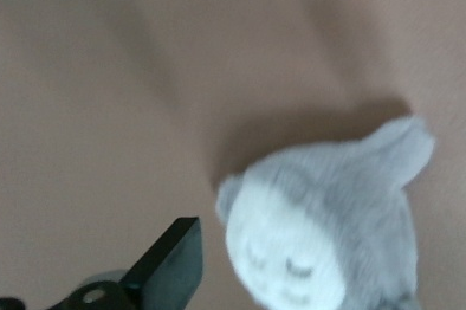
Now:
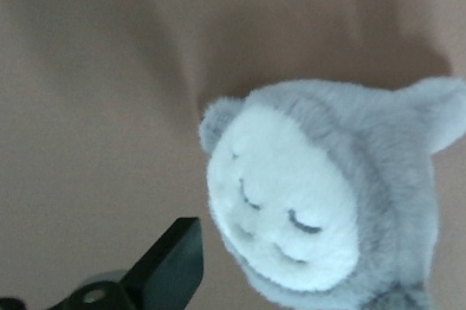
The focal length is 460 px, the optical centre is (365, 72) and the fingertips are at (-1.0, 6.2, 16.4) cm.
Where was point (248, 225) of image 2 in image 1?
[261, 279]
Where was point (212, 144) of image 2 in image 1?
[226, 217]
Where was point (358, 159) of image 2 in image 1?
[330, 209]
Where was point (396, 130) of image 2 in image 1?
[360, 177]
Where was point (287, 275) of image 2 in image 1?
out of view
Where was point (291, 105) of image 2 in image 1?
[275, 176]
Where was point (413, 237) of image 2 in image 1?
[387, 260]
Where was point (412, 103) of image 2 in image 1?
[373, 149]
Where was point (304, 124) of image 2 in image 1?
[286, 190]
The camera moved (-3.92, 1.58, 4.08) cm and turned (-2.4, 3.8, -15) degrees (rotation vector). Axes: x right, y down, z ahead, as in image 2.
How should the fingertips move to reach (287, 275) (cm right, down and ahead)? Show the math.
In image 1: out of view, so can't triangulate
Depth ≈ 14.6 cm
Right of the camera = (x - centre x) × depth / focal length = (287 - 365) × 14.6 / 460 = -2.5 cm
Down from the camera = (y - centre y) × depth / focal length = (275 - 72) × 14.6 / 460 = 6.4 cm
Offset = (right, down, depth) - fingertips = (-2.5, 6.4, 14.6) - (-1.0, 6.2, 16.4) = (-1.5, 0.2, -1.8) cm
Would the fingertips close on that exact spot? yes
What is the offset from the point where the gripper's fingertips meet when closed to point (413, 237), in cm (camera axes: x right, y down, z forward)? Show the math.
In image 1: (387, 260)
Lens distortion: small
With the camera's turn undone = (387, 260) rotated by (2.4, -3.8, 15) degrees = (310, 234)
Shift in x = 310 - 413 = -103 px
Pixels from centre = 310 - 365 = -55 px
Depth = (focal length × move right - pixels from centre × move ahead) / shift = (460 × (-3.92) - (-55) × 4.08) / (-103) = (-1803.2 - (-224.4)) / (-103) = -1578.8 / (-103) = 15.3 cm
Right of the camera = (x - centre x) × depth / focal length = (413 - 365) × 15.3 / 460 = 1.6 cm
Down from the camera = (y - centre y) × depth / focal length = (237 - 72) × 15.3 / 460 = 5.5 cm
Offset = (right, down, depth) - fingertips = (1.6, 5.5, 15.3) - (-1.0, 6.2, 16.4) = (2.6, -0.7, -1.1) cm
Would the fingertips close on that exact spot? maybe
